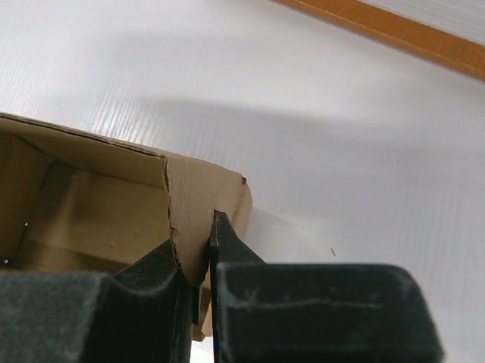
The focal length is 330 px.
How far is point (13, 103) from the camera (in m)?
0.31
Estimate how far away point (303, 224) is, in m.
0.24
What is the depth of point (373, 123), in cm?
25.2
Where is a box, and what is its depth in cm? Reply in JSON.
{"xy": [84, 196], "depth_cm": 25.7}
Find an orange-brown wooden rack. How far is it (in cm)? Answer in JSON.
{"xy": [457, 53], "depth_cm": 23.4}
